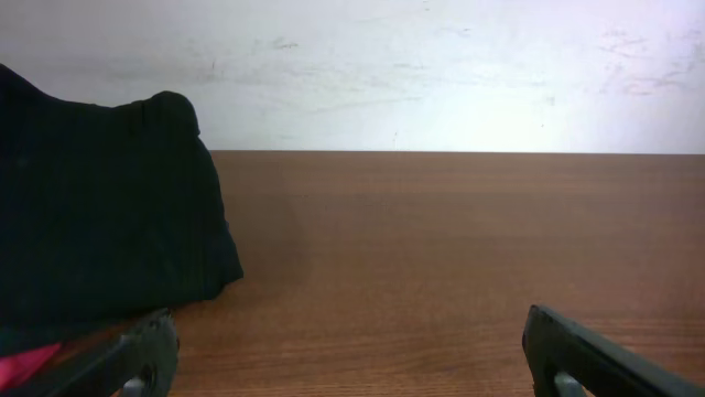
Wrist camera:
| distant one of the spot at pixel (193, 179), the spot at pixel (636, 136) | spot at pixel (636, 136) |
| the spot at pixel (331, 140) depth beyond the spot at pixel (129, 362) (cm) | 55.0 |
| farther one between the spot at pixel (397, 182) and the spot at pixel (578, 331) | spot at pixel (397, 182) |
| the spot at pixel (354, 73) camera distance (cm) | 57.1 |
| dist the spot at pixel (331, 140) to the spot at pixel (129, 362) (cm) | 56.7 |
